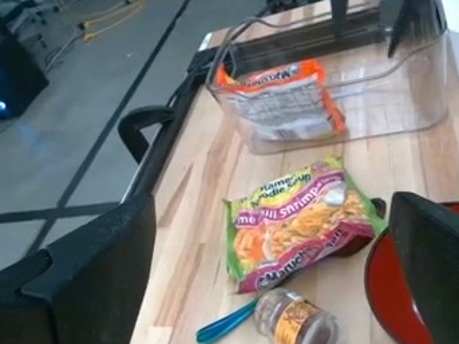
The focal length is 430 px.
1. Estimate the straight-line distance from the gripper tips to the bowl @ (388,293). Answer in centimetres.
About 21.3cm.
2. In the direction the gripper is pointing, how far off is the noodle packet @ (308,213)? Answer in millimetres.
About 234mm.
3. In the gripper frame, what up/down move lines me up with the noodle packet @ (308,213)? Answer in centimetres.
Down: 13.4cm.
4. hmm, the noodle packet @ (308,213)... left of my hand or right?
Right.
